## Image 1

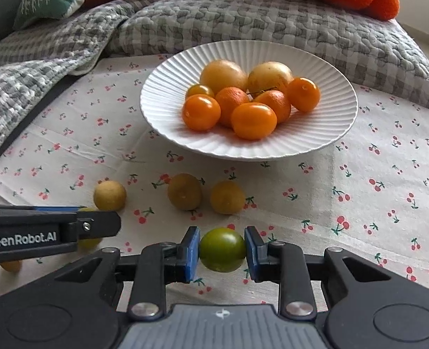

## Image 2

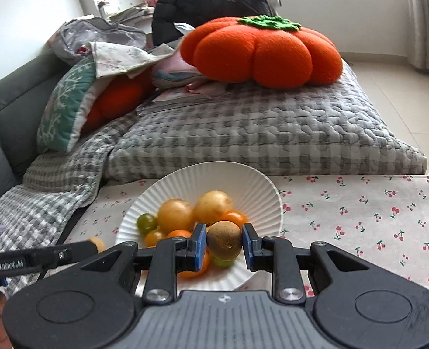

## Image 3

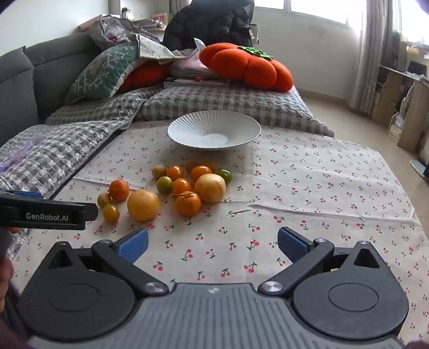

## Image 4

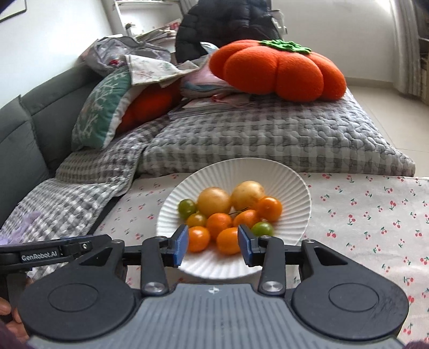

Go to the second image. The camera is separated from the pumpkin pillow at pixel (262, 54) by 349 mm.
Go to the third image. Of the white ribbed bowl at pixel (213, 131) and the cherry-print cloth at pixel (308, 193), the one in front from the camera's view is the cherry-print cloth.
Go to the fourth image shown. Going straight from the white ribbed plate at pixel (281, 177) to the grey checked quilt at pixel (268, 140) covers 91 mm.
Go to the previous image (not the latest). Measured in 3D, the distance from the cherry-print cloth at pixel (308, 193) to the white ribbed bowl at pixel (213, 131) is 277 mm.
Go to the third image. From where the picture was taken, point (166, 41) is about 1049 mm away.
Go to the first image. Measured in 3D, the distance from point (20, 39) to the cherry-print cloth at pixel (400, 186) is 813 mm.
